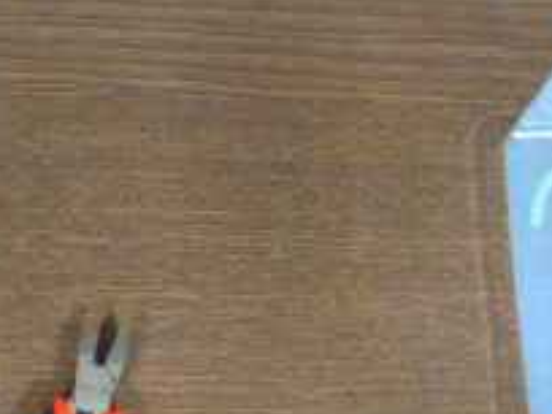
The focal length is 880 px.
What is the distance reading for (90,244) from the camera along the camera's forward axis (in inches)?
11.90

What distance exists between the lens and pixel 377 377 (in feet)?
0.974

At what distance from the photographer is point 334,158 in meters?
0.320

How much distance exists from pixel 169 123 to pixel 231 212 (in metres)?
0.041

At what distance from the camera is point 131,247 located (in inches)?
11.94

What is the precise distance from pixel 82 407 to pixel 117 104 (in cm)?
11.1

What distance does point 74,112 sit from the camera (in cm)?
31.7

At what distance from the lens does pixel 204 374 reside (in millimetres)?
292

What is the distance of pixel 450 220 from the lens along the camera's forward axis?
0.316m

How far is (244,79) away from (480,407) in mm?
141

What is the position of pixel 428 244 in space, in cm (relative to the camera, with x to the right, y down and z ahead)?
(5.2, 1.4, 31.3)

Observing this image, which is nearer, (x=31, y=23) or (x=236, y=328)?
(x=236, y=328)

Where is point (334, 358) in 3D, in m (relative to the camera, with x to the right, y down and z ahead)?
(0.019, 0.051, 0.298)

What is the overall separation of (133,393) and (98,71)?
119mm

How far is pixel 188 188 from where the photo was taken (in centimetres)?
31.2

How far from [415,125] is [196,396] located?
12.5 centimetres

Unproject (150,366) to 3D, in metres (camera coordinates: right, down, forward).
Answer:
(-0.043, 0.054, 0.291)

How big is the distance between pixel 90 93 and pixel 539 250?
166 mm

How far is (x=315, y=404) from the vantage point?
0.959ft

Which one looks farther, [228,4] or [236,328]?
[228,4]
